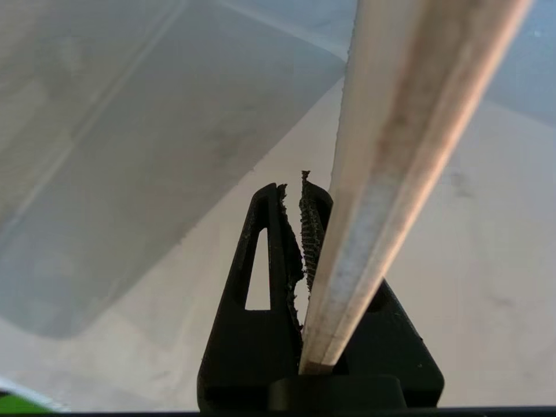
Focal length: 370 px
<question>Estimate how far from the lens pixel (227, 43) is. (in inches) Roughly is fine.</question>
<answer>around 17 in</answer>
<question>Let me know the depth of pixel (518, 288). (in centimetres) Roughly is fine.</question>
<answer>around 28 cm</answer>
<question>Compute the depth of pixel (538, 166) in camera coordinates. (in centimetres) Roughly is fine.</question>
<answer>around 33 cm</answer>
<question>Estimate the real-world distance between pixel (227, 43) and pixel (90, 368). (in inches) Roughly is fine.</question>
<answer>around 14 in</answer>
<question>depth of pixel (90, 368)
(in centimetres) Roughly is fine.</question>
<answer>around 25 cm</answer>
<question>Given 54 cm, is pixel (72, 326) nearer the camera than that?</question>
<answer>yes</answer>
